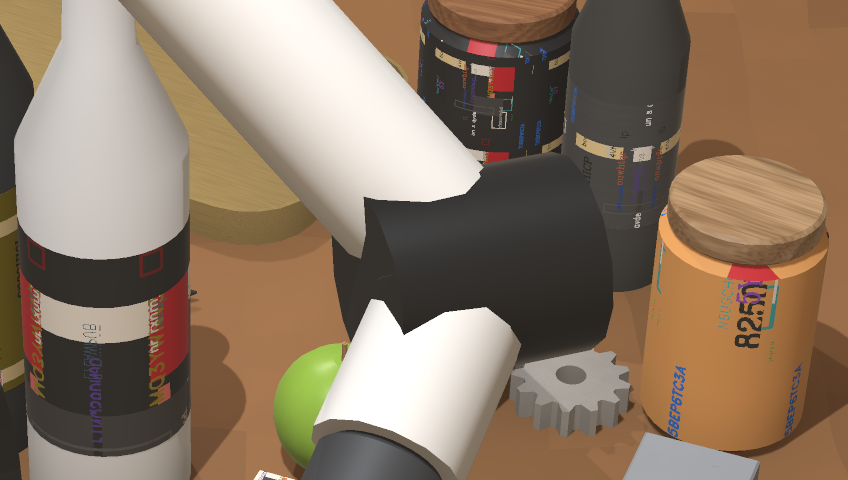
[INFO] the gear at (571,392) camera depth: 1.36 meters.
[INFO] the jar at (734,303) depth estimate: 1.29 meters.
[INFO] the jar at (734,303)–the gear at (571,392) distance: 0.11 meters.
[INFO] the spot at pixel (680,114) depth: 1.41 meters.
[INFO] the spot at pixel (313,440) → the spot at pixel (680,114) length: 0.61 meters.
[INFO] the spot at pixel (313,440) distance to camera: 0.84 meters.
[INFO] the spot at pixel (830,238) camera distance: 1.50 meters.
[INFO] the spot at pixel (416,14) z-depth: 1.68 meters.
